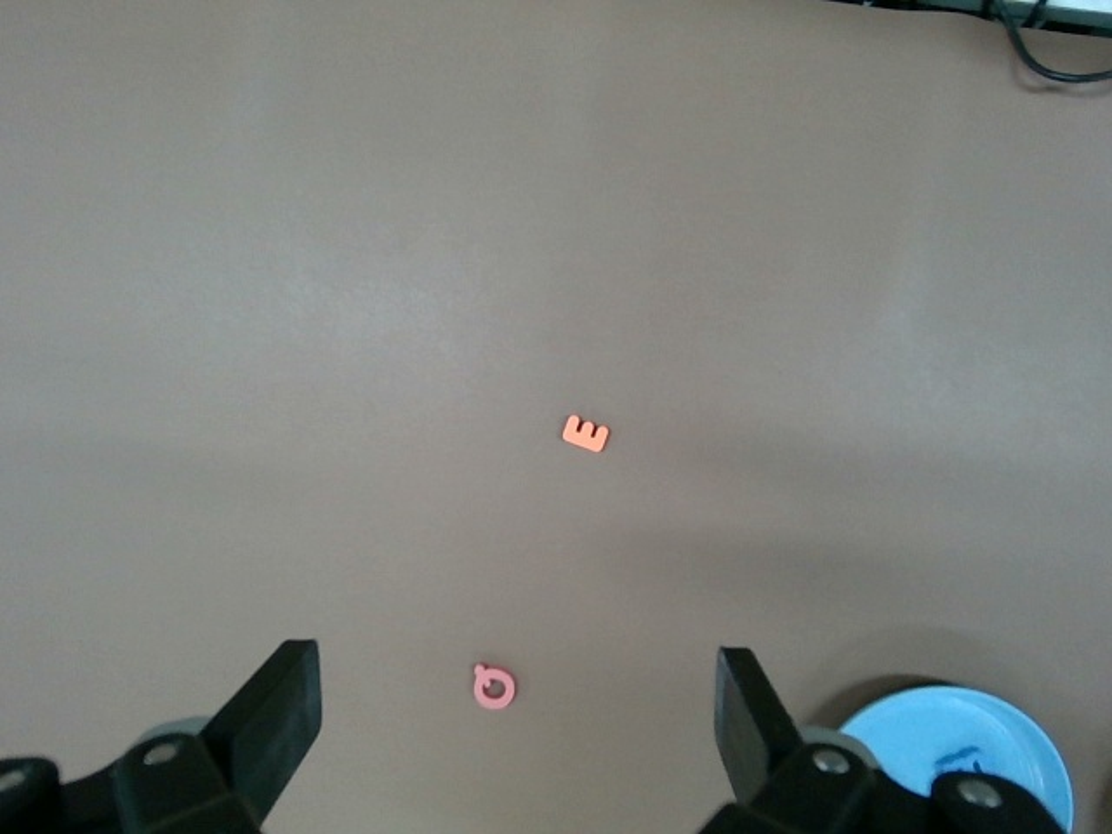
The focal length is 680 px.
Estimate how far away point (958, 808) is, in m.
0.093
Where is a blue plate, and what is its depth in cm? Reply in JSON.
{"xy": [925, 734], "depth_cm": 52.3}
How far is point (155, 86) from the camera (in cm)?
51.3
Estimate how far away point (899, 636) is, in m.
0.524
